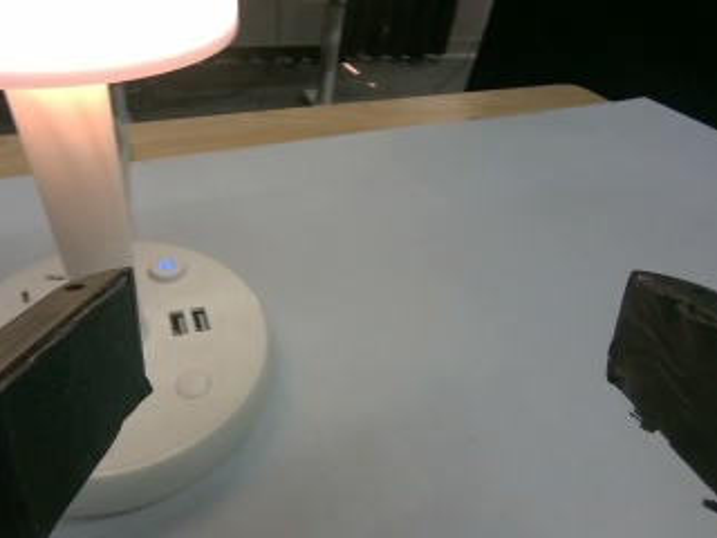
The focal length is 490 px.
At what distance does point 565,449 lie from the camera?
21.5 centimetres

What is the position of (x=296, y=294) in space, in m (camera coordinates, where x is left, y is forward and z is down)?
(0.033, 0.255, 0.014)

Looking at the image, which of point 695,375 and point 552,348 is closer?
point 695,375

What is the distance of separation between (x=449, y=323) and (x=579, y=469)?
0.287 feet

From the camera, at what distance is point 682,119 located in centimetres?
55.9

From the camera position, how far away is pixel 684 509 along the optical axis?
20.4 centimetres

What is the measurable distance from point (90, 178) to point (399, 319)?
0.544 feet

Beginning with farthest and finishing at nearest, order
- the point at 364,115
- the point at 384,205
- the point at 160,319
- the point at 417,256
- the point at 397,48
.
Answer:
the point at 397,48 → the point at 364,115 → the point at 384,205 → the point at 417,256 → the point at 160,319

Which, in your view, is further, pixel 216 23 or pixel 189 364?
pixel 189 364

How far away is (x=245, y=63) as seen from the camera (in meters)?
1.798

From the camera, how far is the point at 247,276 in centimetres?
25.8

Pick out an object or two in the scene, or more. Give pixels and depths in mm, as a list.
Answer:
- glowing shade [21, 30]: 90 mm

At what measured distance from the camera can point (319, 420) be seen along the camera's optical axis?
20.3cm

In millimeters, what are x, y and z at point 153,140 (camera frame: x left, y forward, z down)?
(164, 377, -103)

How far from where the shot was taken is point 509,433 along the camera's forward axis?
0.708 ft

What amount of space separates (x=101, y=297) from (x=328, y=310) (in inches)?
7.01

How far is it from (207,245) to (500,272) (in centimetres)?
17.4

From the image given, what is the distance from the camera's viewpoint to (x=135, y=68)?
9.6 cm
